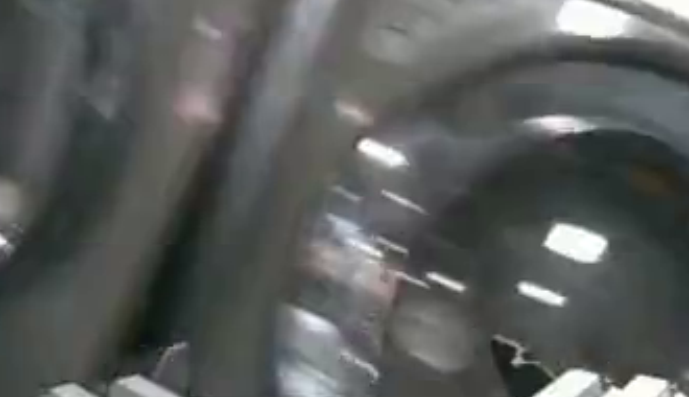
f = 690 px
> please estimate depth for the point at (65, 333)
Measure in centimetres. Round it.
68cm or so.
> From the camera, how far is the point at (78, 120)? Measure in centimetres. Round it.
65cm from the camera.
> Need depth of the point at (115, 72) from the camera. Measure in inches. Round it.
It's about 26in away.
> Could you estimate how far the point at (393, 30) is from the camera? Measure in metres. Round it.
0.69m.
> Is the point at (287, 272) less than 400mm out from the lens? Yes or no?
No.
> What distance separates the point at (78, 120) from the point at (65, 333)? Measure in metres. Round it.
Somewhere around 0.21m.
